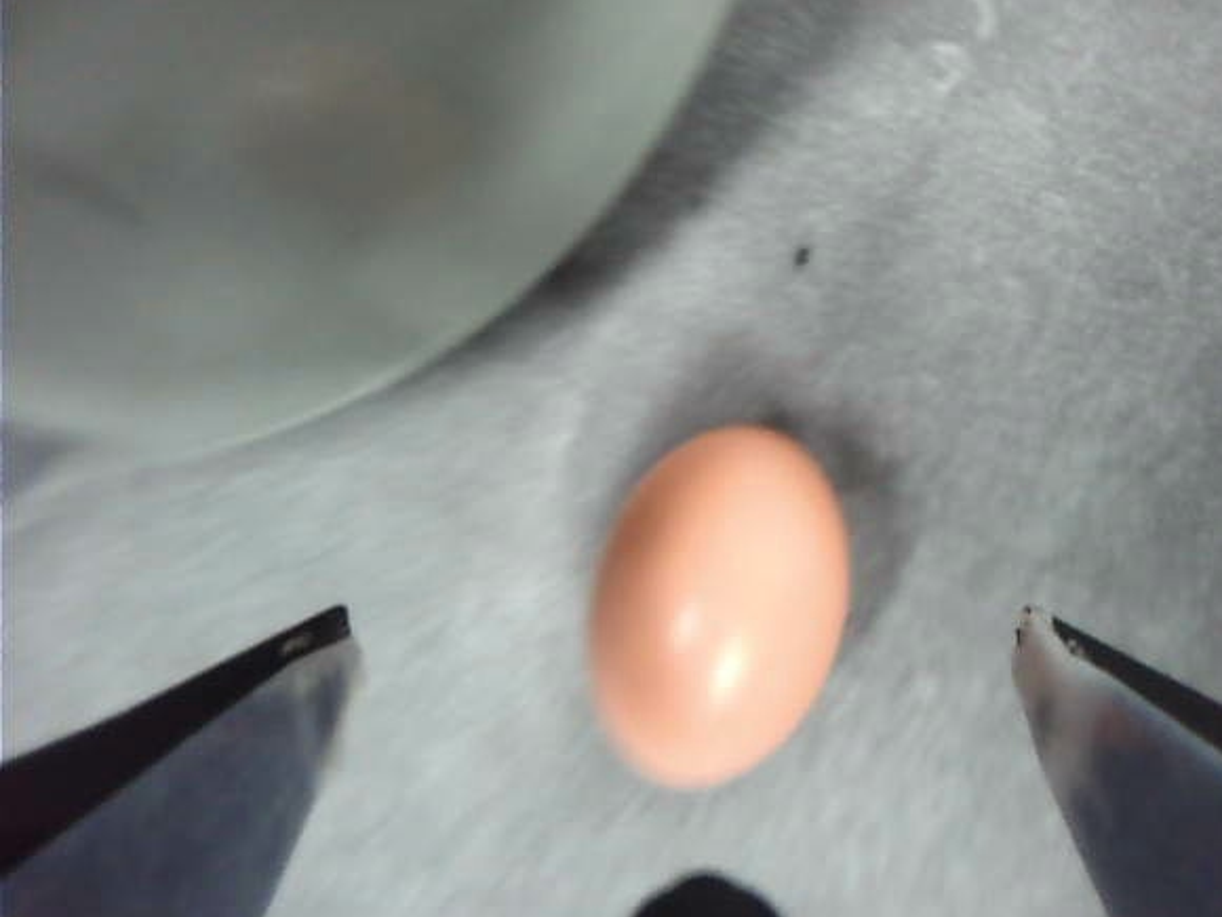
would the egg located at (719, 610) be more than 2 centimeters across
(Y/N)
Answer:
Y
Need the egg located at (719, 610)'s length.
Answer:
roughly 6.2 centimeters
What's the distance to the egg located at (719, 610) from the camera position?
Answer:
roughly 15.2 centimeters
